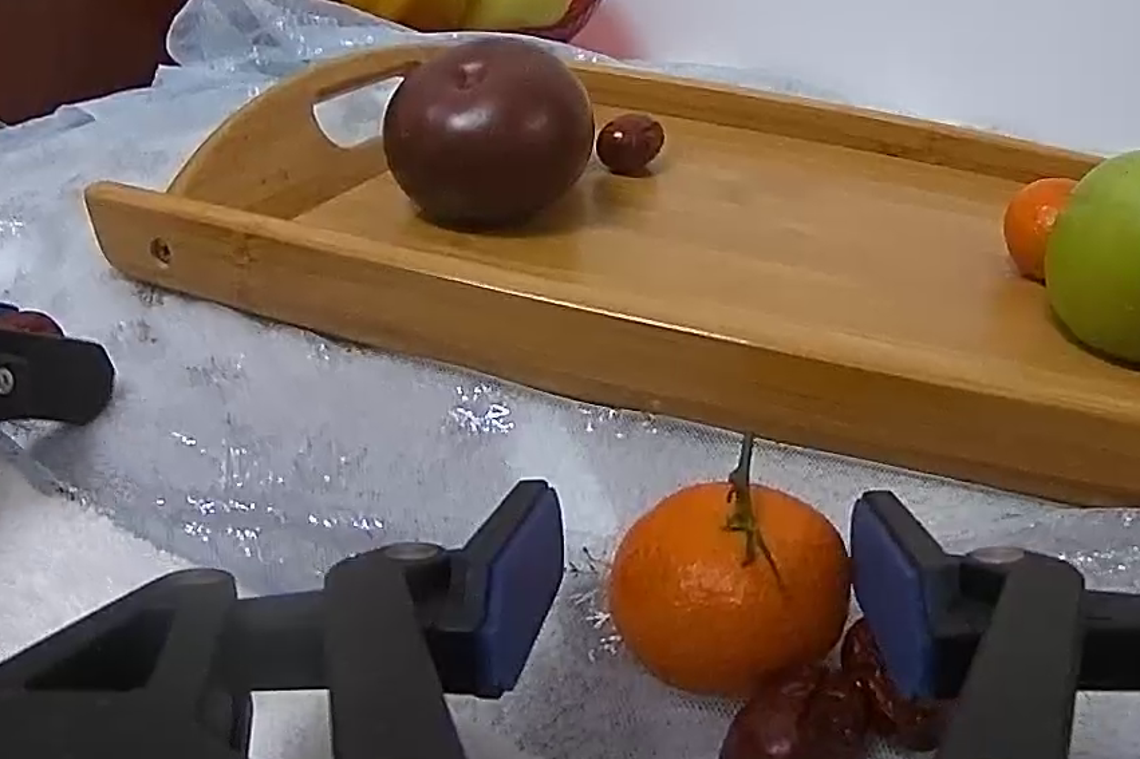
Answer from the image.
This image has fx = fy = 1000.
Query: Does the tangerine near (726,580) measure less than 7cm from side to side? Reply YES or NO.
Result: YES
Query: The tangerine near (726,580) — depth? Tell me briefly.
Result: Approximately 14.9cm.
